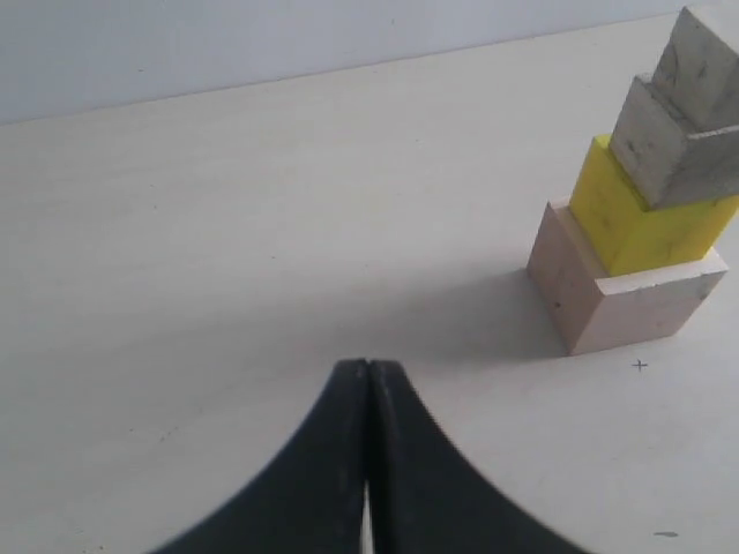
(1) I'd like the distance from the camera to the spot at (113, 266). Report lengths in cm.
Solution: about 45.8 cm
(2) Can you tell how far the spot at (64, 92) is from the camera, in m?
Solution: about 0.559 m
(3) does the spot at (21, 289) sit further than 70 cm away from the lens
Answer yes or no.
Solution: no
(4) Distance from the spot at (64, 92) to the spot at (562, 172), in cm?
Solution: about 47.9 cm
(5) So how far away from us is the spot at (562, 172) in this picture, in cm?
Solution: about 50.5 cm
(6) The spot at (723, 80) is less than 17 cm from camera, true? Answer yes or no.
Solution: no
